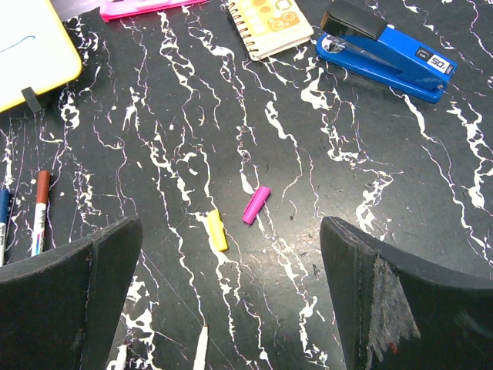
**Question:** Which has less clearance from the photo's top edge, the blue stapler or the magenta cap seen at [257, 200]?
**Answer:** the blue stapler

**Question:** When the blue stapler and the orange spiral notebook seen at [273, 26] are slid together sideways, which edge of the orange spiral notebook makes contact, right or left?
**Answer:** right

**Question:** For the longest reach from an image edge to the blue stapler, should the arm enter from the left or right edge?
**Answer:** left

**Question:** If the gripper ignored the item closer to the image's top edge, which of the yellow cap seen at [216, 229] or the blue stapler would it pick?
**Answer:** the yellow cap

